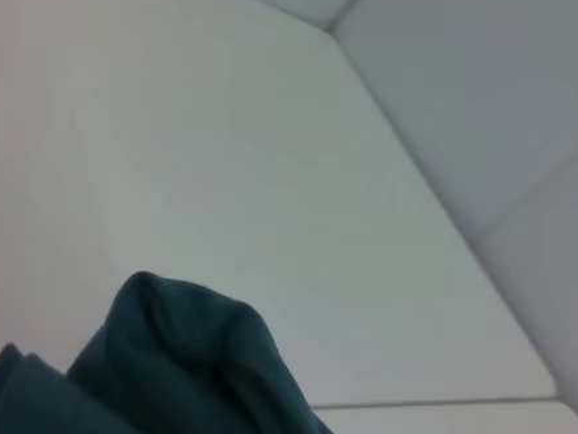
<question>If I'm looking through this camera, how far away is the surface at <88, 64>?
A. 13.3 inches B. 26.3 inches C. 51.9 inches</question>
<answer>B</answer>
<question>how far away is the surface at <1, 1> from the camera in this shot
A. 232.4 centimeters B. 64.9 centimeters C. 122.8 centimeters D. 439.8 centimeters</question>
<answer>B</answer>
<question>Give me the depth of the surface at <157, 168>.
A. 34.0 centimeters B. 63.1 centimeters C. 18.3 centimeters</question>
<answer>B</answer>
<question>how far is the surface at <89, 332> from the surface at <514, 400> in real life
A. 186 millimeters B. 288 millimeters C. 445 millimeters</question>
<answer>C</answer>
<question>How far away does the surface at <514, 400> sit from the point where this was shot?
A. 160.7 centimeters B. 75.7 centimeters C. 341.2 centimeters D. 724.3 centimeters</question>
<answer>B</answer>
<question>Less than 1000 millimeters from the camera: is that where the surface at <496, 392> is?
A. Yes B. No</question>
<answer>A</answer>
